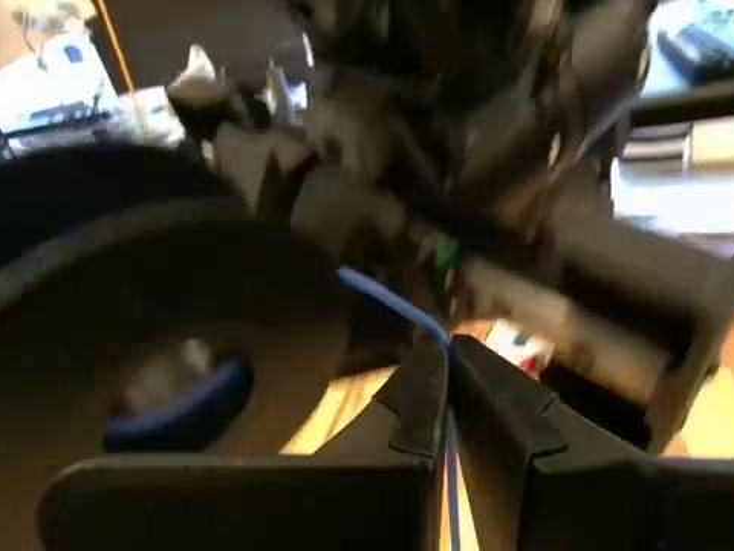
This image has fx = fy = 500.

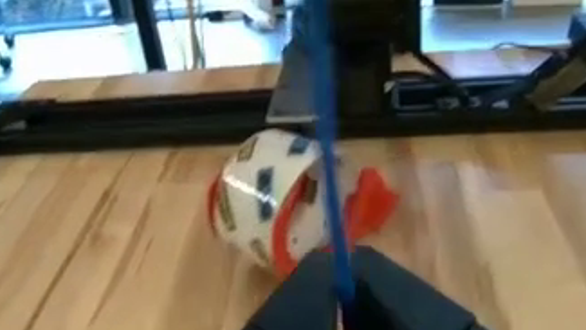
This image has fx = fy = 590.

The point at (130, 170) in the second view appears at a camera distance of 513 millimetres.
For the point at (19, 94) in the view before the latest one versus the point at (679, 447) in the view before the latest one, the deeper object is the point at (19, 94) in the view before the latest one.
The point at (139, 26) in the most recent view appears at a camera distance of 2092 millimetres.
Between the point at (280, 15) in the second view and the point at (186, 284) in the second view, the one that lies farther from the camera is the point at (280, 15) in the second view.
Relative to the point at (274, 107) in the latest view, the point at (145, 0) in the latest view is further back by 1498 millimetres.
